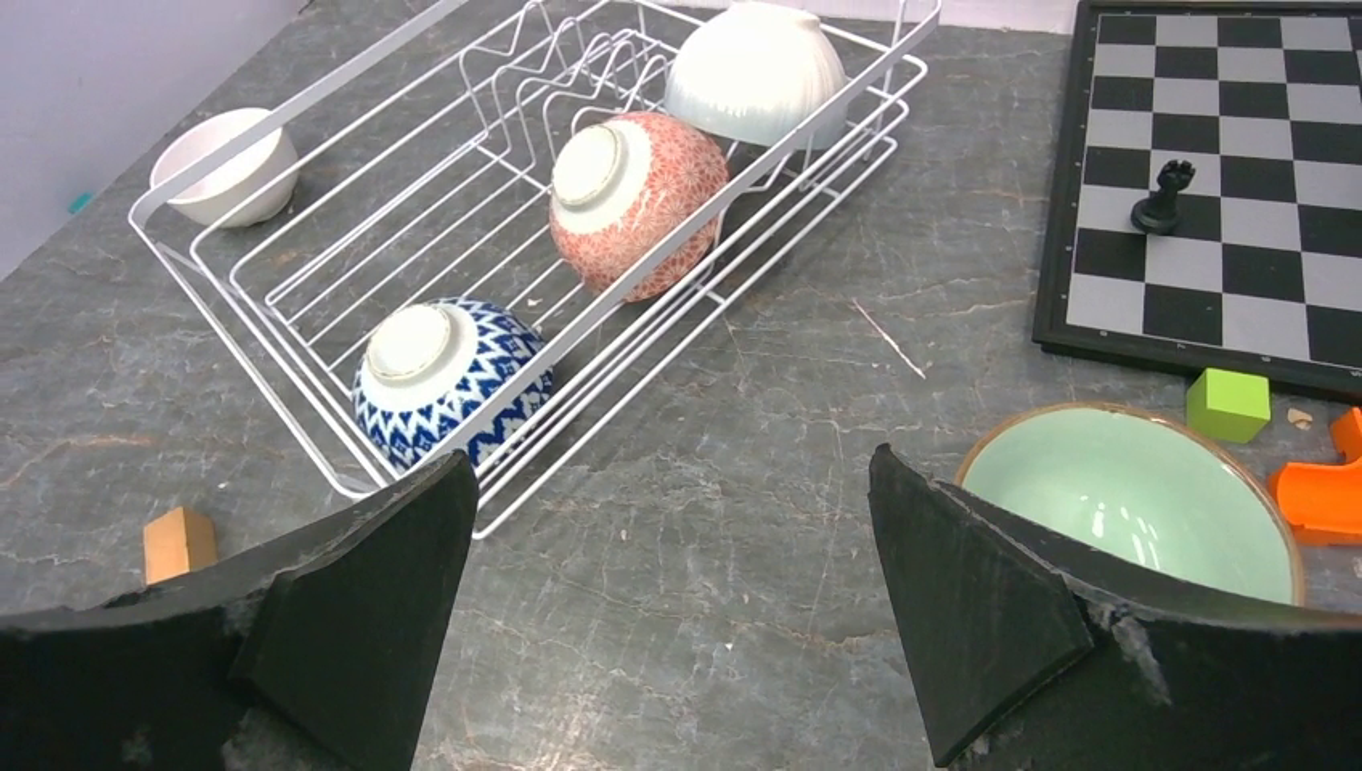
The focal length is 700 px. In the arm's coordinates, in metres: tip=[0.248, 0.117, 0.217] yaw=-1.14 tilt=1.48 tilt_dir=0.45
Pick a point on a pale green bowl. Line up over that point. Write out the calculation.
Pale green bowl: pixel (1125, 500)
Spot straight below the gripper: (755, 671)
Offset right in the picture: about 0.164 m
Offset up in the picture: about 0.055 m
Picture right, in the arm's axes = (cos(yaw), sin(yaw)) = (cos(-1.14), sin(-1.14)) = (0.418, -0.909)
Picture up, in the arm's axes = (-sin(yaw), cos(yaw)) = (0.909, 0.418)
Move = offset right * picture right + offset up * picture up = 0.164 * (0.418, -0.909) + 0.055 * (0.909, 0.418) = (0.119, -0.126) m
Target = tip + move = (0.248, 0.117) + (0.119, -0.126) = (0.367, -0.009) m
Distance to move = sqrt(0.119^2 + (-0.126)^2) = 0.173 m
Lined up before the move (within 0.02 m)? 0.173 >= 0.02, so no
